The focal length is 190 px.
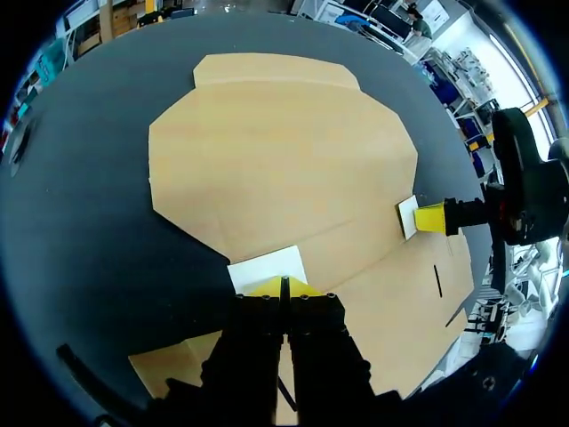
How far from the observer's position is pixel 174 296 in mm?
85

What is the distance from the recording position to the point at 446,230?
11.2 centimetres

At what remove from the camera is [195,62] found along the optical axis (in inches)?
5.02

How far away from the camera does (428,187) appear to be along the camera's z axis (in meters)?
0.180

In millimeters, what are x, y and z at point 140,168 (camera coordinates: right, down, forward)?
(-96, -26, 95)

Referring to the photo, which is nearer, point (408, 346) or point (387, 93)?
point (408, 346)

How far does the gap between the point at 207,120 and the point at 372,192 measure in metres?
0.137

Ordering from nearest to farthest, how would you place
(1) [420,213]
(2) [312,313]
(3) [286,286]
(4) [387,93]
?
(2) [312,313] < (3) [286,286] < (1) [420,213] < (4) [387,93]

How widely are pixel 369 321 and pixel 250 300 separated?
0.100m

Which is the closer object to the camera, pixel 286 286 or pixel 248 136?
pixel 286 286

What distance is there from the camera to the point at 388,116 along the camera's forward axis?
7.15 inches

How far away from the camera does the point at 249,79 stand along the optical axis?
13.4 cm

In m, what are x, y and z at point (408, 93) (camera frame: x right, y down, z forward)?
(0.231, -0.216, 0.249)

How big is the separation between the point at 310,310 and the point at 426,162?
238mm

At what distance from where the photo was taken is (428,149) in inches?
8.18

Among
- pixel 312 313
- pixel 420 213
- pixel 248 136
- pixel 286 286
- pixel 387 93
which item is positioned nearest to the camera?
pixel 312 313

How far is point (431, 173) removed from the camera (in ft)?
0.631

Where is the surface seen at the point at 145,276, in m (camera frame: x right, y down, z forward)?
(-0.082, 0.040, 0.082)

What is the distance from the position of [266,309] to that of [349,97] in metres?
0.203

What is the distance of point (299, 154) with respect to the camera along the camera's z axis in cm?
12.8

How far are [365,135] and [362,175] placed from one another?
0.153ft

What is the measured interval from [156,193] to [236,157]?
0.054 meters

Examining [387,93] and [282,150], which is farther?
[387,93]
